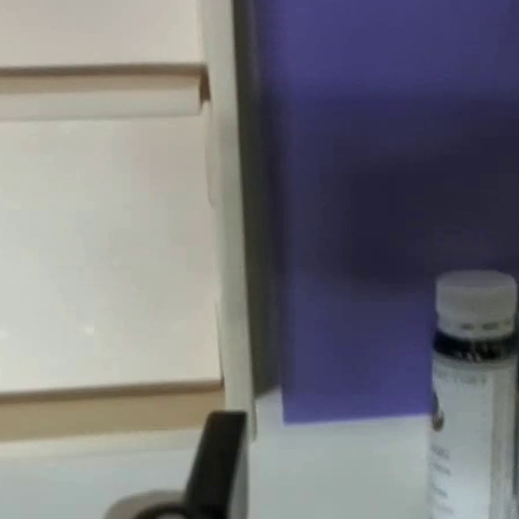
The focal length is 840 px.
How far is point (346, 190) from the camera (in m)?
0.234
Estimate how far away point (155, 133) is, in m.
0.222
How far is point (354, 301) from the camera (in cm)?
24.5
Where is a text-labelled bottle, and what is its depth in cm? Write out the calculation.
Pixel: (475, 343)
Endpoints: (432, 407), (514, 410)
Span in pixels = √((514 - 432)² + (410 - 407)²) = 82 px
Physical span ≈ 2.4 cm
Distance from the camera = focal length × physical span / span in pixels = 840 × 2.4 / 82 = 24.6 cm
